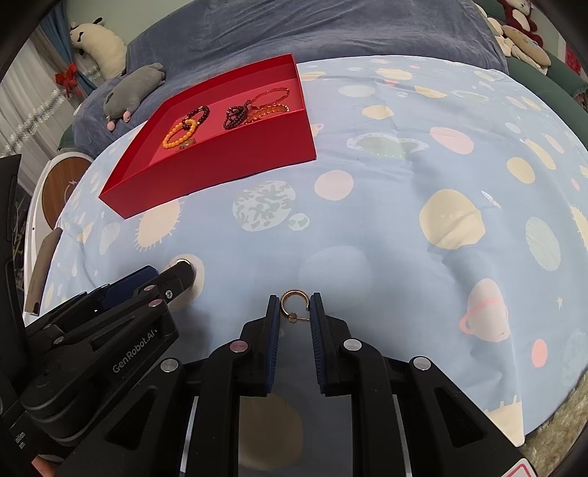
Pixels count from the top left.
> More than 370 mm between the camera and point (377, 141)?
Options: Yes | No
No
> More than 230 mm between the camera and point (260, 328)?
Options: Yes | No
No
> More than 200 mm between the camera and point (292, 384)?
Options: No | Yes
No
